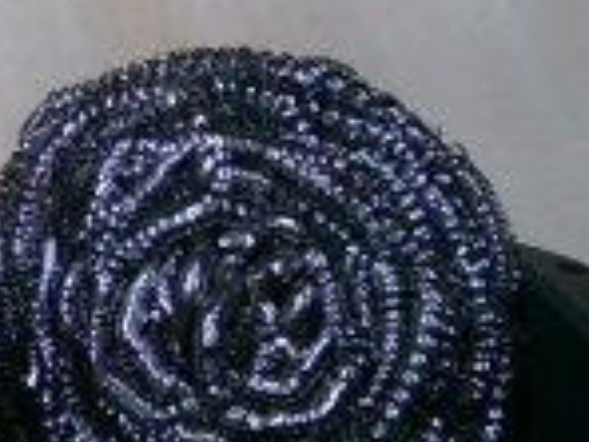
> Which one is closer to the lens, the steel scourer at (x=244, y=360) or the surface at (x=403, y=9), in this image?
the steel scourer at (x=244, y=360)
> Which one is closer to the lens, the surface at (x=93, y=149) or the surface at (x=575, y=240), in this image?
the surface at (x=93, y=149)
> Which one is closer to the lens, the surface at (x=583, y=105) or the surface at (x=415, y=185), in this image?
the surface at (x=415, y=185)
